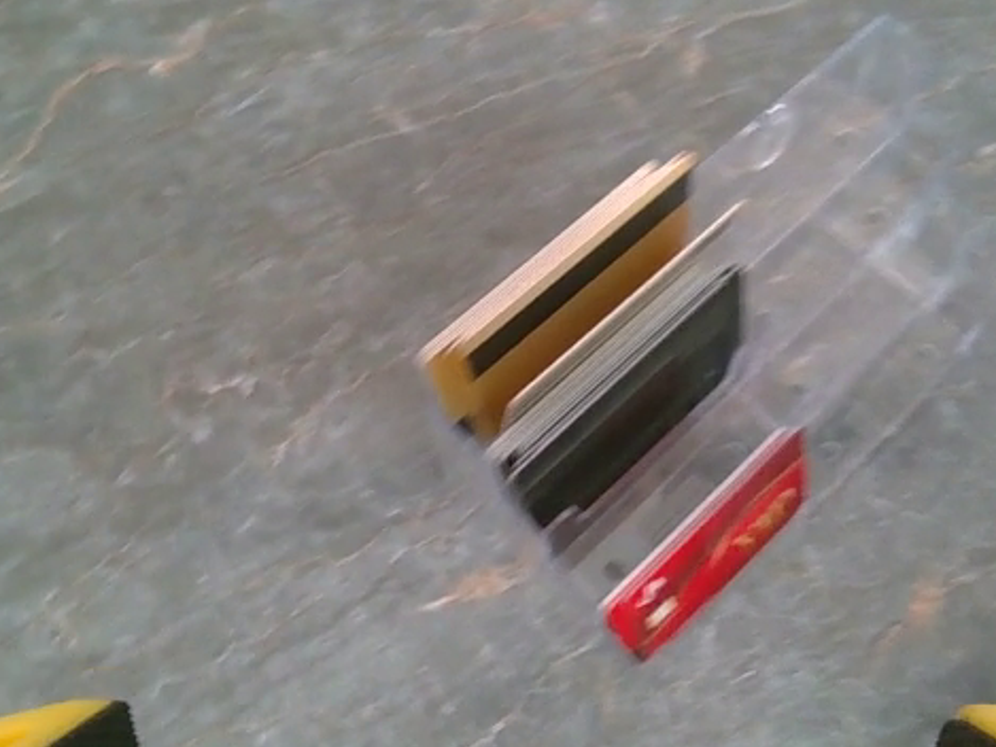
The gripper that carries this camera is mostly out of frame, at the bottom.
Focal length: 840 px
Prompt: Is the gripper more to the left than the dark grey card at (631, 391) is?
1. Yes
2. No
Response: 1. Yes

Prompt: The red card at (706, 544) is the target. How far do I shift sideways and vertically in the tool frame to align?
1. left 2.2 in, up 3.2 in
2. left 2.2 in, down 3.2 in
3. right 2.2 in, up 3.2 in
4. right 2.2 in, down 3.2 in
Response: 4. right 2.2 in, down 3.2 in

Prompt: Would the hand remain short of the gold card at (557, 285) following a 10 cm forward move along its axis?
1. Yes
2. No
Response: 1. Yes

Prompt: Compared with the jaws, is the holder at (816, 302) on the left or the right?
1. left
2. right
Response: 2. right

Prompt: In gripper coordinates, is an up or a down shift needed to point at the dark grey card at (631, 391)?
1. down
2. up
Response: 1. down

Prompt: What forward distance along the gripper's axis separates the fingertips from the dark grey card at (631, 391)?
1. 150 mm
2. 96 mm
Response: 1. 150 mm

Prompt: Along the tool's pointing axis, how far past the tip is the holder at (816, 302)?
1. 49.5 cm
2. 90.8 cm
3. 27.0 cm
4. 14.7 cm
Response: 3. 27.0 cm

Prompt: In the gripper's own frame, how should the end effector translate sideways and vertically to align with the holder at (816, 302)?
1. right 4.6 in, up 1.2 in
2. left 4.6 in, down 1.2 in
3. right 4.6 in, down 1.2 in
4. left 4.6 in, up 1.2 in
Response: 3. right 4.6 in, down 1.2 in

